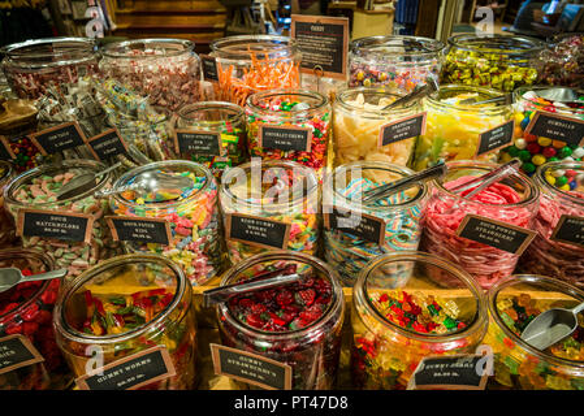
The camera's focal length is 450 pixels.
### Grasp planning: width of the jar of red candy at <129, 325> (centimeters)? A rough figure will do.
Somewhere near 19 centimetres.

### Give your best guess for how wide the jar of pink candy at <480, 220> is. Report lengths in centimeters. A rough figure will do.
About 19 centimetres across.

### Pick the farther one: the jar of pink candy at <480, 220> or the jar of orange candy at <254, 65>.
The jar of orange candy is further.

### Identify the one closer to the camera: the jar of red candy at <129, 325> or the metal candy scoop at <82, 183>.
That's the jar of red candy.

